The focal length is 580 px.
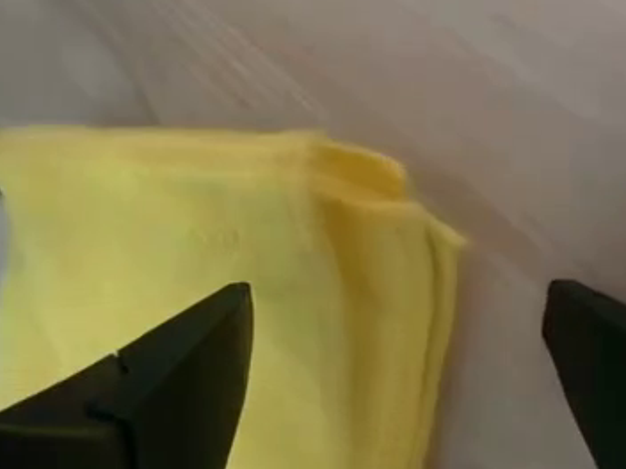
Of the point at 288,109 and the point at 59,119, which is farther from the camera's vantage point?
the point at 59,119

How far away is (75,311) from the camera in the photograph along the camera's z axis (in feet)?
0.56

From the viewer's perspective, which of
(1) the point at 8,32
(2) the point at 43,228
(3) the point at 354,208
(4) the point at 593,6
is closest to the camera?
(4) the point at 593,6

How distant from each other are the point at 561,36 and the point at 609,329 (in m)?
0.05

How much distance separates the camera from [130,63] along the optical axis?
0.16 m

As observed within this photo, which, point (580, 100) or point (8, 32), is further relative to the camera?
point (8, 32)

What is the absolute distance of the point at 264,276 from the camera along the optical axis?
131mm

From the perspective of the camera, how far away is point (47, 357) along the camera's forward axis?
0.600 feet

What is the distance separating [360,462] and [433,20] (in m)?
0.10

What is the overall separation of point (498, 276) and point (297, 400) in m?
0.05

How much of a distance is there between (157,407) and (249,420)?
0.08 m

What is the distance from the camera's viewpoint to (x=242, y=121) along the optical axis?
14.2 centimetres

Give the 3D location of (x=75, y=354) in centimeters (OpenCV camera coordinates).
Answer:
(-7.0, 3.5, 17.5)

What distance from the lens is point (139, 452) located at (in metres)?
0.06

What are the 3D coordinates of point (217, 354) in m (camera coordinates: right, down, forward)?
(-0.014, 0.017, 0.085)

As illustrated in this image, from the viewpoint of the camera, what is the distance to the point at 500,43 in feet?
0.34

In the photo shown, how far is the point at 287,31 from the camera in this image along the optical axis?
13.2 centimetres

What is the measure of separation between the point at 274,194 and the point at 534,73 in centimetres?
5.7

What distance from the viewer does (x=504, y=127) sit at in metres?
0.11

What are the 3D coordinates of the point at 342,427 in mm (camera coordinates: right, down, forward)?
(7, 42, 127)

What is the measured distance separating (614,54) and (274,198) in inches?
2.78

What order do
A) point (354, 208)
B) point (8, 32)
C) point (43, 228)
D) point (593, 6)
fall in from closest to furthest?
point (593, 6) → point (354, 208) → point (43, 228) → point (8, 32)

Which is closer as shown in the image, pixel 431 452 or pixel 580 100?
pixel 580 100
